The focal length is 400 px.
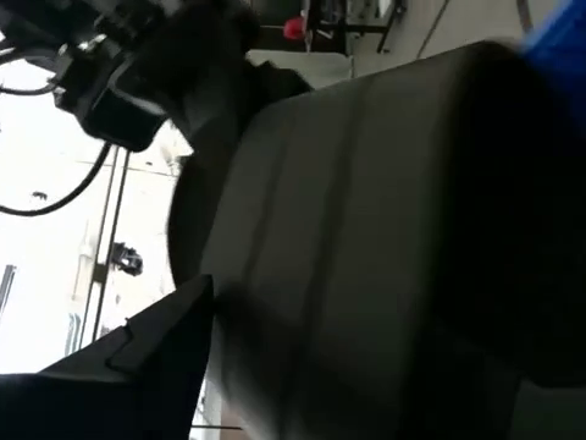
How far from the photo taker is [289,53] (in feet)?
16.55

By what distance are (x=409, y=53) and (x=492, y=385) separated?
13.503ft

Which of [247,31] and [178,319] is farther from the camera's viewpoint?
[247,31]

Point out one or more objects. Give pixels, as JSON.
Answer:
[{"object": "black slide", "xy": [394, 245]}]

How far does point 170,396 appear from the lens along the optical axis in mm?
70

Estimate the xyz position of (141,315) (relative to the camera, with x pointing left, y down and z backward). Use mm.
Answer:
(30, 19, -76)

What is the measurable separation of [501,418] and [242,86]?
14.9 cm

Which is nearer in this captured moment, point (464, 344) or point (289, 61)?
point (464, 344)

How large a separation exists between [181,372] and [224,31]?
0.15 m

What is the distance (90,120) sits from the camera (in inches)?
8.34

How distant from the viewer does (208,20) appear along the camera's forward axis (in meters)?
0.16

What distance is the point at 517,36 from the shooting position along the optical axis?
2235 millimetres

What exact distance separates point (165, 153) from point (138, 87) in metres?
3.44

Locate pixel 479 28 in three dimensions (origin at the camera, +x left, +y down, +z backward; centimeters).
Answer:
(-118.0, -121.8, -260.5)

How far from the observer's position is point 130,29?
15.5 cm

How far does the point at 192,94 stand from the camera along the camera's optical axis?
16.0 cm

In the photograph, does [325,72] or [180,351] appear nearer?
[180,351]

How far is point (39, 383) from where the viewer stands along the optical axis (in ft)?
0.11
